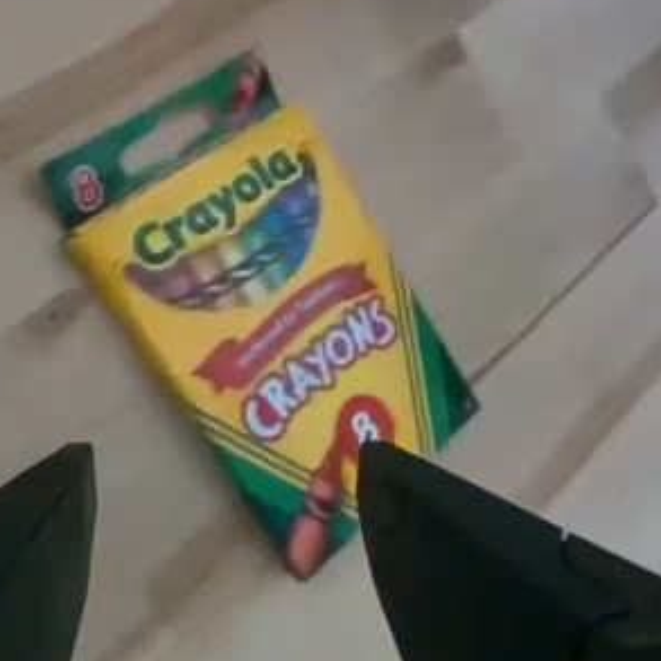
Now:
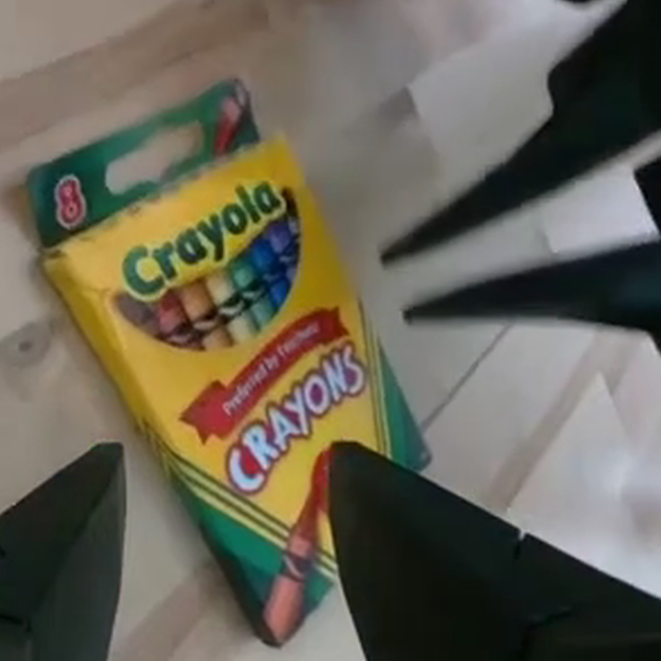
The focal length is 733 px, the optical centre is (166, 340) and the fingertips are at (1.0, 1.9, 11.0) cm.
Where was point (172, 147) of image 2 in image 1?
[189, 126]
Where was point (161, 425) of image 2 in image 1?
[176, 379]
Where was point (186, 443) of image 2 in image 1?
[201, 395]
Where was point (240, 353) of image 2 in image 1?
[254, 311]
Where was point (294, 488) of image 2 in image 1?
[316, 435]
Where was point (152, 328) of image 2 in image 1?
[162, 294]
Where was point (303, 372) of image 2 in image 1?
[325, 326]
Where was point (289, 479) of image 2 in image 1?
[311, 427]
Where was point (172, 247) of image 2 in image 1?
[182, 219]
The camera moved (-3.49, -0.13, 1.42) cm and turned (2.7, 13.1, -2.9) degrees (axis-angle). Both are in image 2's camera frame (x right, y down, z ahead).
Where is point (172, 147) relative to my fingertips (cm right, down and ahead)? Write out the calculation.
Same point in image 1: (189, 126)
Lens distortion: small
Corrected for the turn = (189, 126) rotated by (-2.7, -13.1, 2.9) degrees = (30, 157)
Shift in x = 30 - 172 = -142 px
Pixels from centre = 30 - 166 = -136 px
Depth = (focal length * move right - pixels from centre * move ahead) / shift = (733 * (-3.49) - (-136) * 1.42) / (-142) = (-2558.17 - (-193.12)) / (-142) = -2365.05 / (-142) = 16.7 cm
Right of the camera = (x - centre x) * depth / focal length = (172 - 166) * 16.7 / 733 = 0.1 cm
Down from the camera = (y - centre y) * depth / focal length = (147 - 340) * 16.7 / 733 = -4.4 cm
From the fingertips = (right, down, depth) - fingertips = (0.1, -4.4, 16.7) - (1.0, 1.9, 11.0) = (-0.9, -6.3, 5.7) cm
If I closed now, would that point be between the fingertips? no
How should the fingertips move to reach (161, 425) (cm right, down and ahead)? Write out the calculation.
Same point in image 1: (176, 379)
Lens distortion: small
Corrected for the turn = (176, 379) rotated by (-2.7, -13.1, 2.9) degrees = (3, 411)
Shift in x = 3 - 161 = -158 px
Pixels from centre = 3 - 166 = -163 px
Depth = (focal length * move right - pixels from centre * move ahead) / shift = (733 * (-3.49) - (-163) * 1.42) / (-158) = (-2558.17 - (-231.46)) / (-158) = -2326.71 / (-158) = 14.7 cm
Right of the camera = (x - centre x) * depth / focal length = (161 - 166) * 14.7 / 733 = -0.1 cm
Down from the camera = (y - centre y) * depth / focal length = (425 - 340) * 14.7 / 733 = 1.7 cm
From the fingertips = (right, down, depth) - fingertips = (-0.1, 1.7, 14.7) - (1.0, 1.9, 11.0) = (-1.1, -0.2, 3.7) cm
If I closed now, would that point be between the fingertips? no
